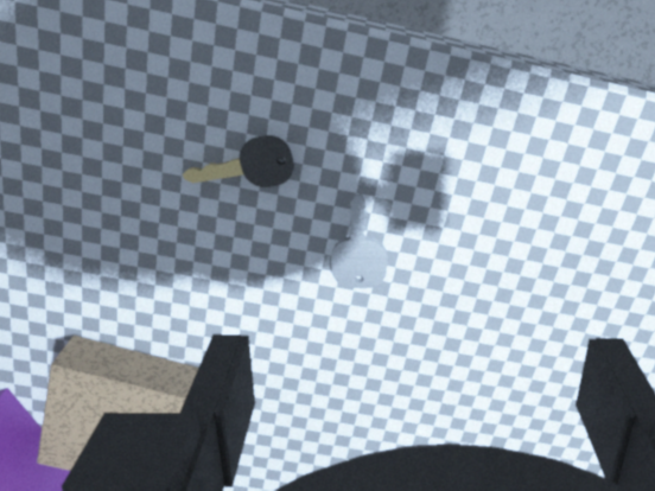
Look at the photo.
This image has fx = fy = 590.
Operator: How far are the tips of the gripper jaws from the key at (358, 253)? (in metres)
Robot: 0.124 metres
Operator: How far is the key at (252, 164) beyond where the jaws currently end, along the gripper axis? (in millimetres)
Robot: 118 millimetres
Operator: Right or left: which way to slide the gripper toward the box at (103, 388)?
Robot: left
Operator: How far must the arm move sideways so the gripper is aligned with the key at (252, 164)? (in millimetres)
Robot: left: 63 millimetres
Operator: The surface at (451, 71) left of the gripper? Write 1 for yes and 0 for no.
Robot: 0
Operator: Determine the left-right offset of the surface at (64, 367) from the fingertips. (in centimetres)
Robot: left: 15.2 centimetres
